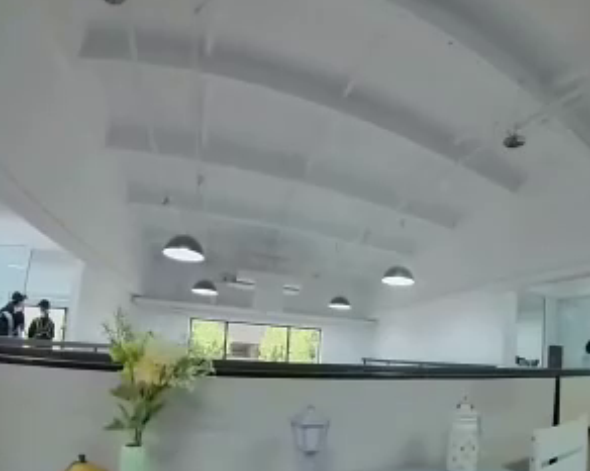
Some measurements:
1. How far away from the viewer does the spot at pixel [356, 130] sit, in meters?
3.87 m.
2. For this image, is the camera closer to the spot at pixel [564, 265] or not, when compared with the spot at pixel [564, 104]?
No.
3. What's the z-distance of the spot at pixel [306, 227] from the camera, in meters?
5.69 m.
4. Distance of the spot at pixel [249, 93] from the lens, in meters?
3.67 m.
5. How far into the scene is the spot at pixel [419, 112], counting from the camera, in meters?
3.41 m.
